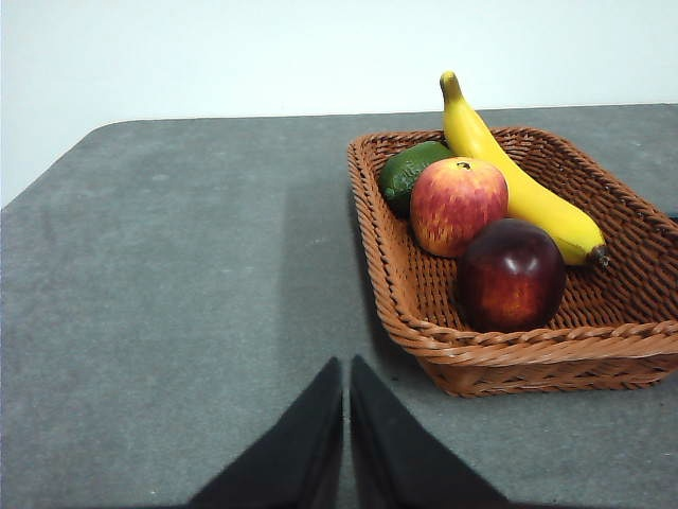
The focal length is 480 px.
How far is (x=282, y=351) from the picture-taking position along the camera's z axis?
292mm

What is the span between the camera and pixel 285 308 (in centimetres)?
32.8

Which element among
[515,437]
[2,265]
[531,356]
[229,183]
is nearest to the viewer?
[531,356]

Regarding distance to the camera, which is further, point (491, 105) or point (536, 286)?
point (491, 105)

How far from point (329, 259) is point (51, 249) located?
225 millimetres

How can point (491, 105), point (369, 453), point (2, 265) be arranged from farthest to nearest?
1. point (491, 105)
2. point (2, 265)
3. point (369, 453)

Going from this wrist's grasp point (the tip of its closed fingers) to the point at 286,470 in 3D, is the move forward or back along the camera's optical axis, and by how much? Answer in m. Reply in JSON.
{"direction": "back", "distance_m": 0.049}

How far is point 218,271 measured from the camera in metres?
0.364

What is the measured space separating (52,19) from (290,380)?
605 millimetres

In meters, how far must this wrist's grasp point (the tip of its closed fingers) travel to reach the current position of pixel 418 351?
0.097

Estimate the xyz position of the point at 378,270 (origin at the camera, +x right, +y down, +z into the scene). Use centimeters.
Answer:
(1.7, 0.9, 26.3)

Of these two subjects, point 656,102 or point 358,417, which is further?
point 656,102

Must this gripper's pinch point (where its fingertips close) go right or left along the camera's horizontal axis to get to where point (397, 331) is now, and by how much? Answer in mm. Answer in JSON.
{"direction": "right", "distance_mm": 22}

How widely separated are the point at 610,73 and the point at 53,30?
0.776m

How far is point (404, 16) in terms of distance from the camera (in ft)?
2.130

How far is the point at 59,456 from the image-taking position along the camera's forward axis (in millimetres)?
233

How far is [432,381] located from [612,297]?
0.140 metres

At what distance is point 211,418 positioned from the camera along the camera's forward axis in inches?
9.91

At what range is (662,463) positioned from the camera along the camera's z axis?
0.755ft

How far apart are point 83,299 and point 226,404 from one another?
149mm

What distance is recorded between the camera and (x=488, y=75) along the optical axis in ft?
2.310

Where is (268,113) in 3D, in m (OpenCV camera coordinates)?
(-0.114, -0.205, 0.698)

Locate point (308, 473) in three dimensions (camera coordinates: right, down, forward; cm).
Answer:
(-0.6, 3.4, 7.5)

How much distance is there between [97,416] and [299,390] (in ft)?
0.345

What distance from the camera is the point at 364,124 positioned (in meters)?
0.669

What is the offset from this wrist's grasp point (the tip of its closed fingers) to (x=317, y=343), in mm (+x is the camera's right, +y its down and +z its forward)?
(-20, 25, 176)

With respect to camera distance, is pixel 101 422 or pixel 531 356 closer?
pixel 531 356
